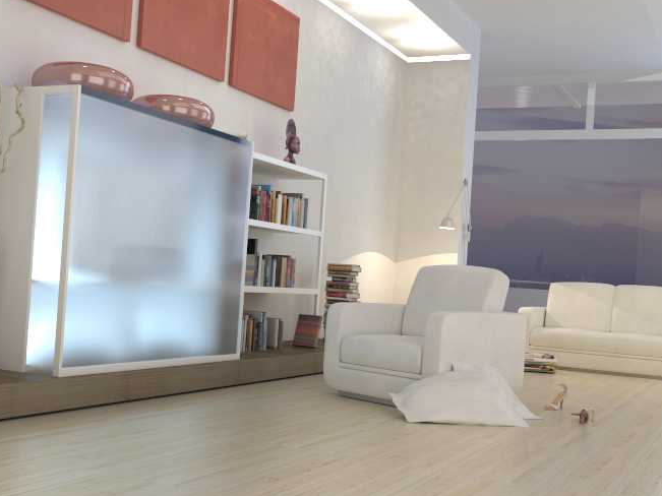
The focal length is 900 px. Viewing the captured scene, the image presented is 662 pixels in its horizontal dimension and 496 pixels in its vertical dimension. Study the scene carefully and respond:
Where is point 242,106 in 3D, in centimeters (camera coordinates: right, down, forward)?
(-68, -109, 693)

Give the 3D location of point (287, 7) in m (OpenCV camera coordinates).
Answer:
(-0.36, -2.00, 7.52)

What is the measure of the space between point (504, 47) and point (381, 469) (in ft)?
26.8

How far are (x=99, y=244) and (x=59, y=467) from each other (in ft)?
5.20

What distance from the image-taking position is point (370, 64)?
9.15m

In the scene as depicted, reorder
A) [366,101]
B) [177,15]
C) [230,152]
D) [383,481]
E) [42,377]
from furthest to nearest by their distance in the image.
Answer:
[366,101] > [177,15] > [230,152] > [42,377] > [383,481]

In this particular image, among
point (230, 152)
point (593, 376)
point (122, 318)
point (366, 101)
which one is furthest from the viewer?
point (366, 101)

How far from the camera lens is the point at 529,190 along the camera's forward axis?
1695cm

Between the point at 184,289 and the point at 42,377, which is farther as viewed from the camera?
the point at 184,289

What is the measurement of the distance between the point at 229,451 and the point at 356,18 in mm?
6020

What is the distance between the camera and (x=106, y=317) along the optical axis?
14.8 feet

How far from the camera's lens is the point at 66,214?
167 inches

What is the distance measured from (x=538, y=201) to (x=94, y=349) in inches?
536

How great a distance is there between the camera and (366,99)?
9098 millimetres

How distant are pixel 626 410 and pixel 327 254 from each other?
3.39 meters

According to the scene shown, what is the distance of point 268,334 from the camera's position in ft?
22.2

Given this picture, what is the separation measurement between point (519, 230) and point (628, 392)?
33.3 feet

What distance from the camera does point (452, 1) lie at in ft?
30.0

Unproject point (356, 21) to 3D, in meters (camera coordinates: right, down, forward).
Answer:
(0.24, -2.19, 8.79)

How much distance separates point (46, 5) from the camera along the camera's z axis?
494 centimetres

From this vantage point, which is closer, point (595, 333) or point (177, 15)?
point (177, 15)

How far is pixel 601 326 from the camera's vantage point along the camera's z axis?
9.02m

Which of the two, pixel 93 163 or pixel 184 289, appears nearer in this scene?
pixel 93 163
